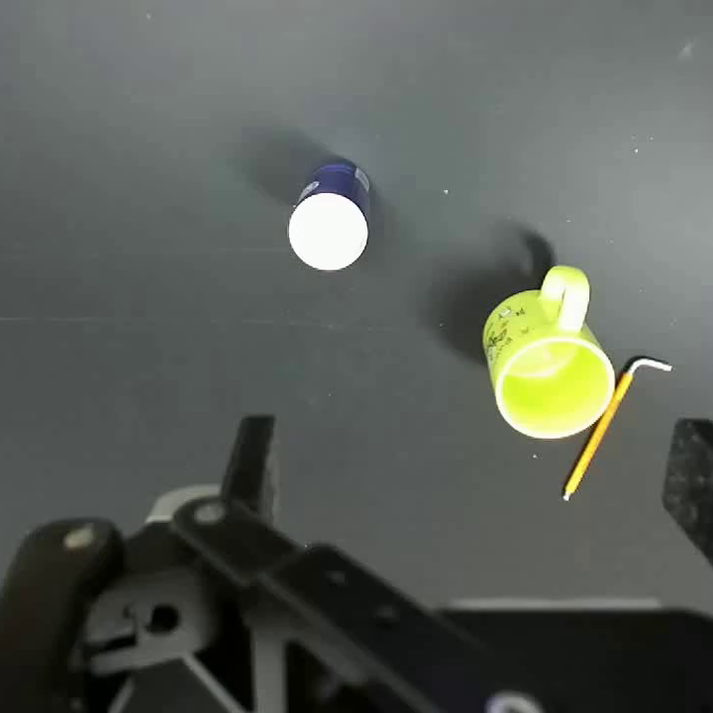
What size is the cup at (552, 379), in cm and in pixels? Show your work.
True span ≈ 12.1 cm
Edges: (527, 291), (569, 435)
Apparent span = √((569 - 527)² + (435 - 291)²) = 150 px
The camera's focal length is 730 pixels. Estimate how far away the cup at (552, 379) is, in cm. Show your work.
Depth = focal length · true span / apparent span = 730 · 12.1 / 150 = 58.9 cm
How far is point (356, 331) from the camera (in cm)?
63.5
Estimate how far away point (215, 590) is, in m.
0.108
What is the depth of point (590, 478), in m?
0.690
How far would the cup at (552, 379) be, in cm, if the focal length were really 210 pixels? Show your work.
Depth = focal length · true span / apparent span = 210 · 12.1 / 150 = 16.9 cm
